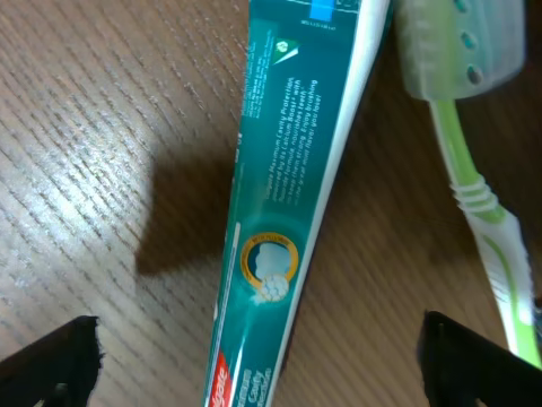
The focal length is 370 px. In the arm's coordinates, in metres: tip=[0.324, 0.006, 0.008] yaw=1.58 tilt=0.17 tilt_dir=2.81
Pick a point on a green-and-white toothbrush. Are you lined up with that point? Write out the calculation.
Green-and-white toothbrush: at (460, 34)
Spot straight below the gripper: (246, 326)
Error right in the image ≈ 0.048 m
Error up in the image ≈ 0.074 m
Image right, in the arm's axes = (cos(yaw), sin(yaw)) = (cos(1.58), sin(1.58)) = (-0.009, 1.000)
Image up, in the arm's axes = (-sin(yaw), cos(yaw)) = (-1.000, -0.009)
Move = error right × image right + error up × image up = 0.048 × (-0.009, 1.000) + 0.074 × (-1.000, -0.009) = (-0.074, 0.047) m
Goal = tip + move = (0.324, 0.006) + (-0.074, 0.047) = (0.250, 0.053) m
Length of the move = √((-0.074)² + 0.047²) = 0.088 m
Lined up (within 0.02 m)? 0.088 ≥ 0.02, so no
